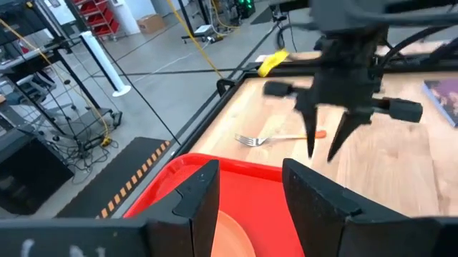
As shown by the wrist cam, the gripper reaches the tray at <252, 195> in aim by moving down.
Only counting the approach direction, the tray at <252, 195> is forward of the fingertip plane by 28.5 centimeters.
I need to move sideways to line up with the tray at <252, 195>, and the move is 3.1 centimeters right.
